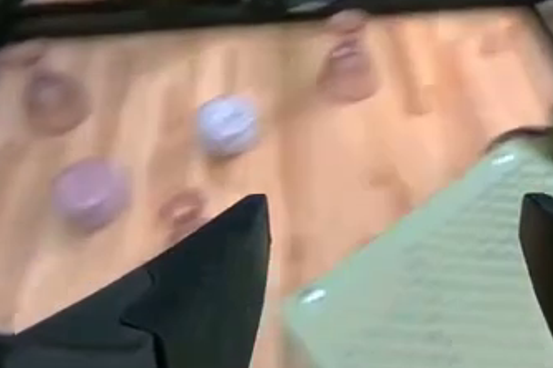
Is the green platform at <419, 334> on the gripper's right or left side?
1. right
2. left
1

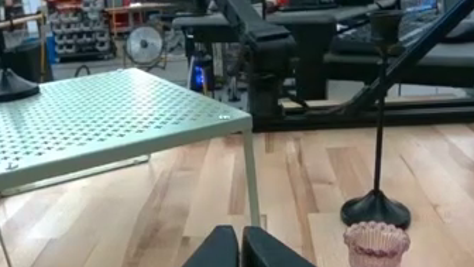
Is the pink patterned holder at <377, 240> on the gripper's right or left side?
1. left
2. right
2

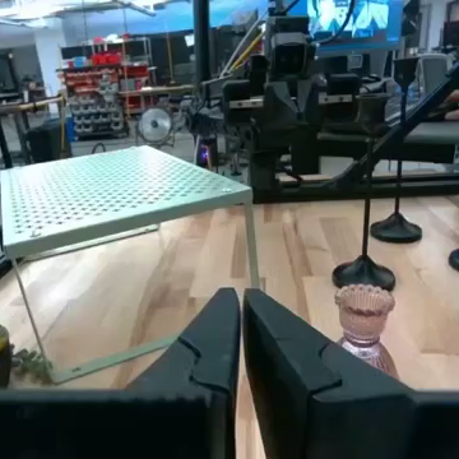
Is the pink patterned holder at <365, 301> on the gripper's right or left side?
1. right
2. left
1

